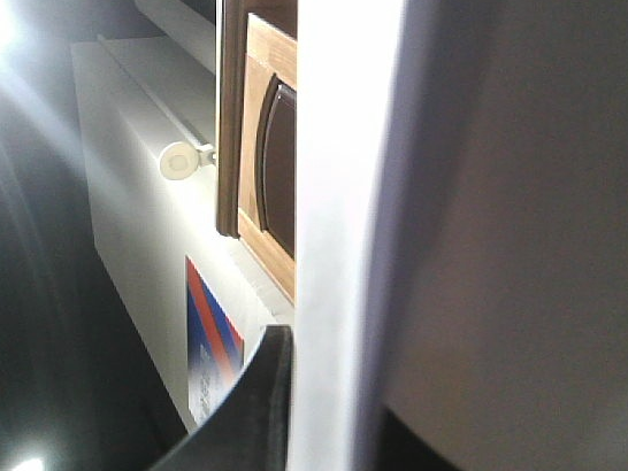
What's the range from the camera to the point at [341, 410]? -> 0.083 meters
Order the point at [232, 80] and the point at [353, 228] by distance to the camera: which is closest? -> the point at [353, 228]
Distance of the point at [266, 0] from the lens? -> 0.841 meters
